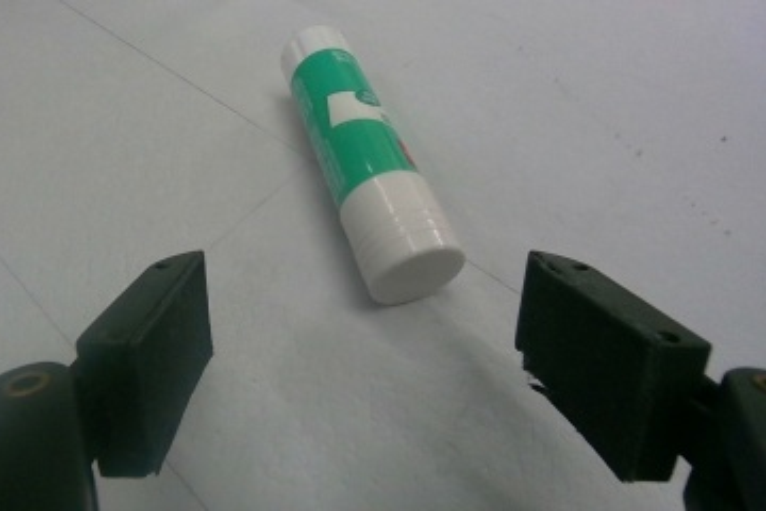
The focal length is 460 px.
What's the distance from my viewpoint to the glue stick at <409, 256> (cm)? Maybe 10.8 cm.
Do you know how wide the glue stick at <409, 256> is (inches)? Probably around 0.9 in.
